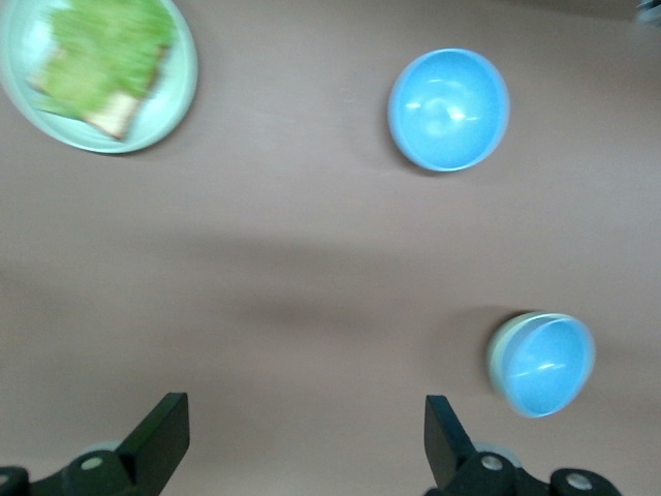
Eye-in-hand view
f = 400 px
- forward distance from fingertips along the approach axis to the green bowl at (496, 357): 358 mm
- the green bowl left/right of gripper: right
